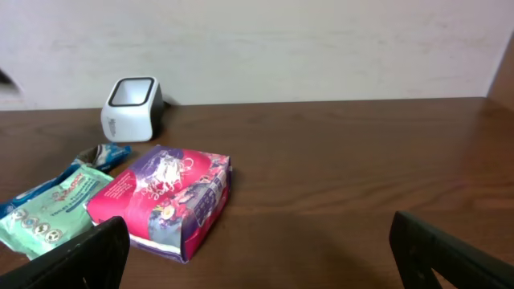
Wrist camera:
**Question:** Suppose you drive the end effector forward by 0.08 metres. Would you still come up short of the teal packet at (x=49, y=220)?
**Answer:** Yes

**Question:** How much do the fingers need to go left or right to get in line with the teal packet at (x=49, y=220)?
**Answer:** 0.218 metres to the left

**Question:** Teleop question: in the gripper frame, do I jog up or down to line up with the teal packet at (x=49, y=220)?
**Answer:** Down

